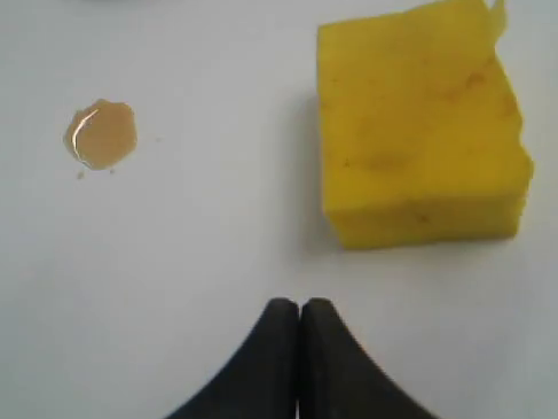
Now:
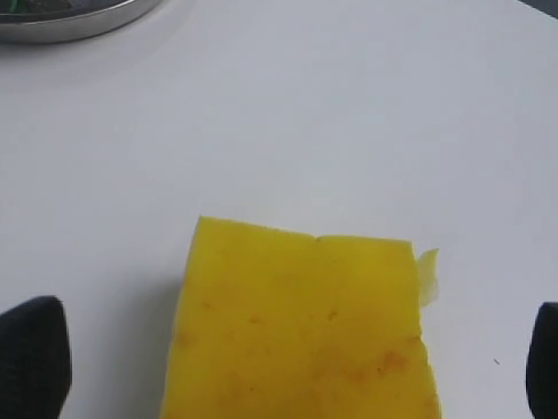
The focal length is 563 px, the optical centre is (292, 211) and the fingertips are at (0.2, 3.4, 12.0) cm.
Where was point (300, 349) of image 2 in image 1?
[405, 90]
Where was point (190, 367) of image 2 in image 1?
[333, 120]
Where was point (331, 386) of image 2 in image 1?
[432, 107]
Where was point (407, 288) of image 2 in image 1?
[481, 26]
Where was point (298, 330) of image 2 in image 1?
[402, 78]
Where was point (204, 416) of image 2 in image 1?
[348, 145]
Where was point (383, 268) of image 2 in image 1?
[460, 17]
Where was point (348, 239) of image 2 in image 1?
[429, 5]
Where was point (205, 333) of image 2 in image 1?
[338, 98]
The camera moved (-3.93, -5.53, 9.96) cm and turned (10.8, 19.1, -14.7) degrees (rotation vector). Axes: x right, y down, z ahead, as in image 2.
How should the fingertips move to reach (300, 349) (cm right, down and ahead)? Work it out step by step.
Same point in image 1: (405, 90)
Lens distortion: small
Without the rotation = (405, 90) rotated by (-10.8, -19.1, 14.7) degrees = (229, 206)
Parallax in y = 206 - 349 = -143 px
Pixels from centre = 206 - 211 = -5 px
Depth = (focal length * move down - pixels from centre * move ahead) / parallax = (563 * (-5.53) - (-5) * 9.96) / (-143) = (-3113.39 - (-49.8)) / (-143) = -3063.59 / (-143) = 21.4 cm
Right of the camera = (x - centre x) * depth / focal length = (300 - 292) * 21.4 / 563 = 0.3 cm
Down from the camera = (y - centre y) * depth / focal length = (349 - 211) * 21.4 / 563 = 5.2 cm
From the fingertips = (right, down, depth) - fingertips = (0.3, 5.2, 21.4) - (0.2, 3.4, 12.0) = (0.1, 1.8, 9.4) cm
Between the fingers? no
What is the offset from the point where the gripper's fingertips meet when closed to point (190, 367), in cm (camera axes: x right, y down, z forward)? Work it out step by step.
Same point in image 1: (333, 120)
Lens distortion: small
Without the rotation = (333, 120) rotated by (-10.8, -19.1, 14.7) degrees = (153, 215)
Parallax in y = 215 - 367 = -152 px
Pixels from centre = 215 - 211 = 4 px
Depth = (focal length * move down - pixels from centre * move ahead) / parallax = (563 * (-5.53) - 4 * 9.96) / (-152) = (-3113.39 - 39.84) / (-152) = -3153.23 / (-152) = 20.7 cm
Right of the camera = (x - centre x) * depth / focal length = (190 - 292) * 20.7 / 563 = -3.8 cm
Down from the camera = (y - centre y) * depth / focal length = (367 - 211) * 20.7 / 563 = 5.7 cm
From the fingertips = (right, down, depth) - fingertips = (-3.8, 5.7, 20.7) - (0.2, 3.4, 12.0) = (-4.0, 2.3, 8.7) cm
Between the fingers? no
